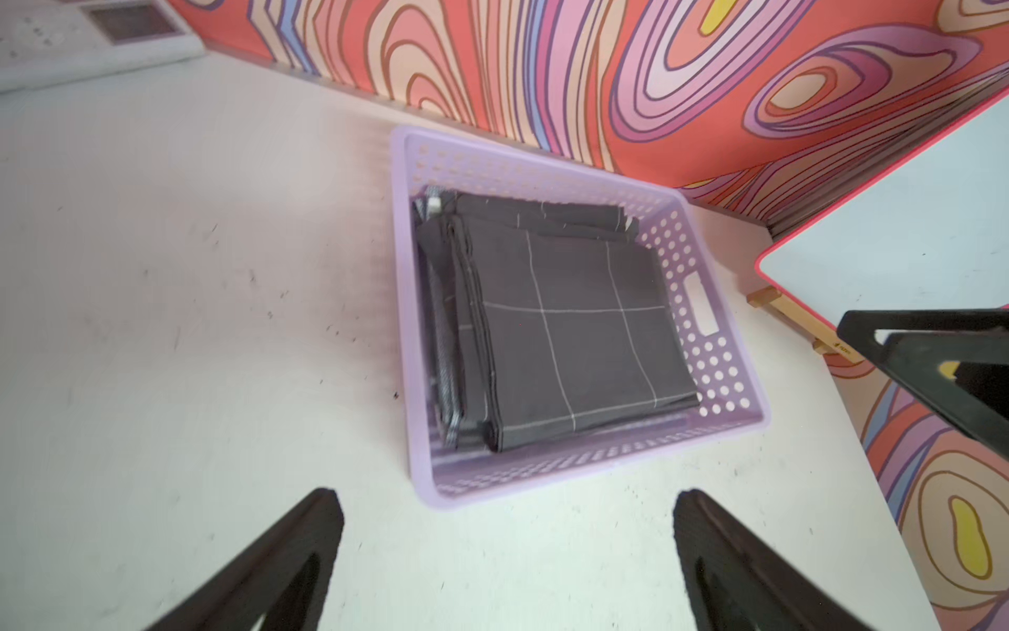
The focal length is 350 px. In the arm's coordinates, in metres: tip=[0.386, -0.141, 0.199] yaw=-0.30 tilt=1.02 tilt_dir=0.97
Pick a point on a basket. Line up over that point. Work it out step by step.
Basket: at (562, 463)
Going straight down, the gripper lands at: (390, 508)
Gap right in the picture ≈ 0.102 m
Gap up in the picture ≈ 0.026 m
Picture right, in the arm's axes = (cos(yaw), sin(yaw)) = (cos(-0.30), sin(-0.30)) = (0.955, -0.296)
Picture up, in the arm's axes = (-sin(yaw), cos(yaw)) = (0.296, 0.955)
Move = gap right × picture right + gap up × picture up = 0.102 × (0.955, -0.296) + 0.026 × (0.296, 0.955) = (0.105, -0.005) m
Target = tip + move = (0.386, -0.141) + (0.105, -0.005) = (0.491, -0.146) m
Length of the move = √(0.105² + (-0.005)²) = 0.105 m
Lined up already (within 0.02 m)? 0.105 ≥ 0.02, so no
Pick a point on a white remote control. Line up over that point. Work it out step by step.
White remote control: at (92, 42)
Going straight down, the gripper lands at: (390, 508)
Gap right in the picture ≈ -0.262 m
Gap up in the picture ≈ 0.289 m
Picture right, in the arm's axes = (cos(yaw), sin(yaw)) = (cos(-0.30), sin(-0.30)) = (0.955, -0.296)
Picture up, in the arm's axes = (-sin(yaw), cos(yaw)) = (0.296, 0.955)
Move = gap right × picture right + gap up × picture up = -0.262 × (0.955, -0.296) + 0.289 × (0.296, 0.955) = (-0.165, 0.354) m
Target = tip + move = (0.386, -0.141) + (-0.165, 0.354) = (0.221, 0.213) m
Length of the move = √((-0.165)² + 0.354²) = 0.391 m
Lined up already (within 0.02 m)? 0.391 ≥ 0.02, so no
